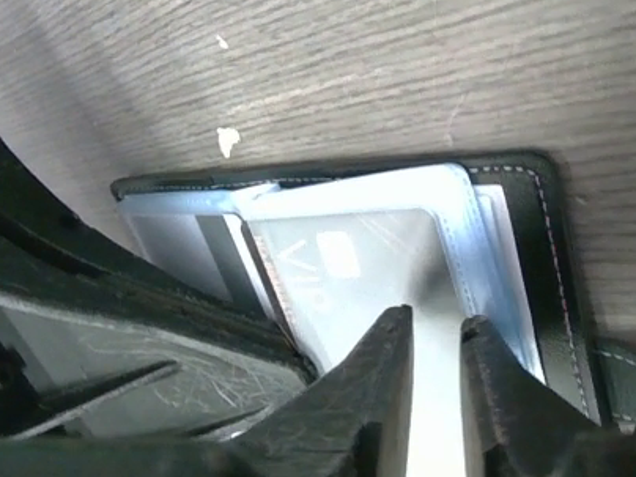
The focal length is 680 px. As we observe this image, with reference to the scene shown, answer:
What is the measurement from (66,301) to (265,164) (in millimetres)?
58

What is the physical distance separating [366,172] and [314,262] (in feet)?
0.088

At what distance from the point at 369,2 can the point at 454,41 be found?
0.020 m

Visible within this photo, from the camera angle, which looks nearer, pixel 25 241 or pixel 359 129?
pixel 359 129

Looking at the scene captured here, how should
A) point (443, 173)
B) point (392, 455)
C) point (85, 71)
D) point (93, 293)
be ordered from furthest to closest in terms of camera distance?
1. point (85, 71)
2. point (93, 293)
3. point (443, 173)
4. point (392, 455)

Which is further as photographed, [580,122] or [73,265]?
[73,265]

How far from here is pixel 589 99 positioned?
10.8cm

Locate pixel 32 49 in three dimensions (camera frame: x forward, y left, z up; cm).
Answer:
(23.0, 8.6, 5.8)

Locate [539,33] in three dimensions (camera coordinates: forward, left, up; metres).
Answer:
(0.109, -0.037, 0.034)

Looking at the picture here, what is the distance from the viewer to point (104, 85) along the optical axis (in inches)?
8.35

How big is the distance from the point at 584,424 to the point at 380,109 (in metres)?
0.082

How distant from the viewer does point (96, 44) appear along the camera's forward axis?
204 millimetres

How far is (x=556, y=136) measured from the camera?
0.379 feet

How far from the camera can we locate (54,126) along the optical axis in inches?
9.74

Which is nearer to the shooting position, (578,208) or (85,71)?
(578,208)

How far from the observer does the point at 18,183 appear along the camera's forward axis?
20.4 centimetres

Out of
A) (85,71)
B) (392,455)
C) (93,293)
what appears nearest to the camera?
(392,455)

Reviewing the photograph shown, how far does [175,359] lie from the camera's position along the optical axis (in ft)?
0.600

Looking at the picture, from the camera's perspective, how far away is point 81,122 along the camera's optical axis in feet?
0.762

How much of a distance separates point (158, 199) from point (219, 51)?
56 millimetres

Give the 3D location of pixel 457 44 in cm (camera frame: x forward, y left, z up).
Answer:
(12.1, -2.5, 3.5)

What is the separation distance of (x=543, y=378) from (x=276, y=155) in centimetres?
8.4

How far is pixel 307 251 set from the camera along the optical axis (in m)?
0.166
